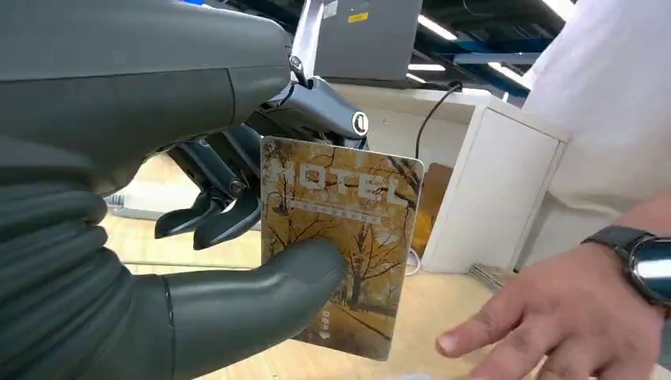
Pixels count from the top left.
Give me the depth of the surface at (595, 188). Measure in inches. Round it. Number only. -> 22
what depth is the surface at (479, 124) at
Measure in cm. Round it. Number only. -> 45
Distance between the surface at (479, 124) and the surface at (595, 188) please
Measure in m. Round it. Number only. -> 0.26
